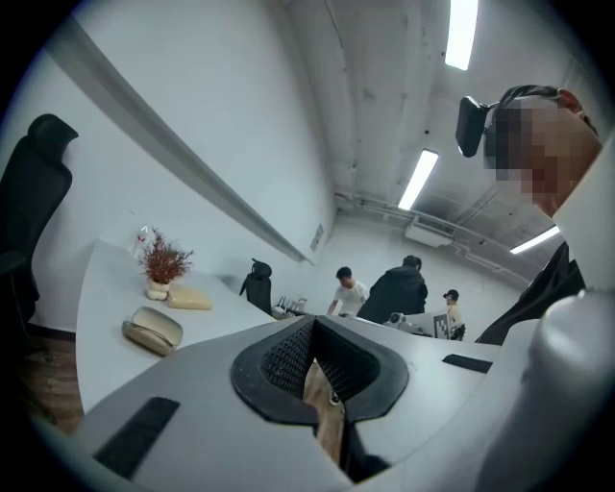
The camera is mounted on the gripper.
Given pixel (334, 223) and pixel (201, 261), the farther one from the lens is pixel (334, 223).
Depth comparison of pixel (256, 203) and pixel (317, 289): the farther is pixel (317, 289).
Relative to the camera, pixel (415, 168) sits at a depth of 4.8 ft.
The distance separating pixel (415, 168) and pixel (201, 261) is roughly 8.4 ft.
